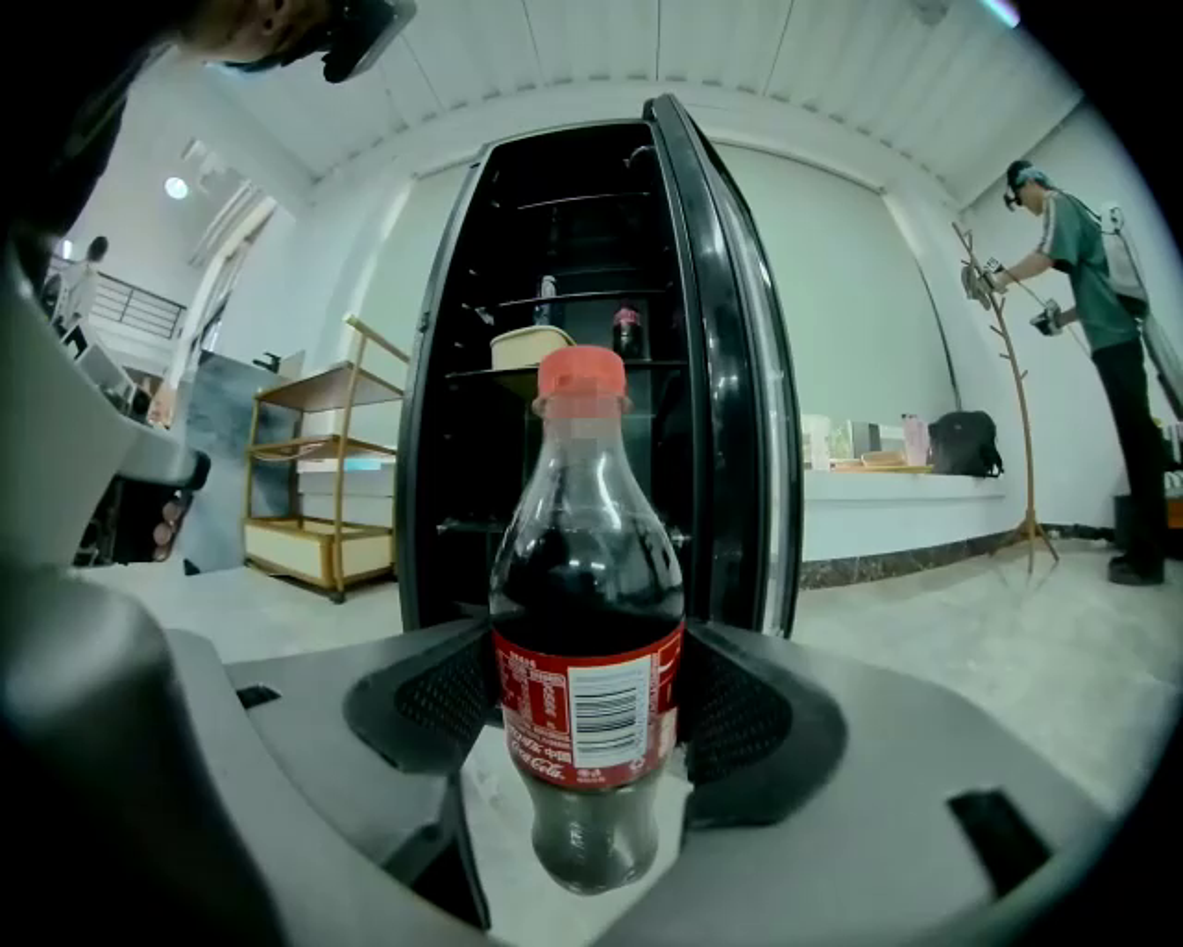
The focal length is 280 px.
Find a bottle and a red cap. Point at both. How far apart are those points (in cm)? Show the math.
Bottle: at (585, 587), depth ≈ 6.0 cm
Red cap: at (577, 370), depth ≈ 7.2 cm
Difference in the image plane ≈ 5.3 cm
Depth difference = 7.2 − 6.0 = 1.2 cm
Distance = √(difference in the image plane² + depth difference²) = √(5.3² + 1.2²) = 5.4 cm
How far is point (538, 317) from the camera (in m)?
0.566
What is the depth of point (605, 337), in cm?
61.5
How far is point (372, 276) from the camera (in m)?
1.176
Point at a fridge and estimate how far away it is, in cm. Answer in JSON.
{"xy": [638, 228], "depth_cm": 52.1}
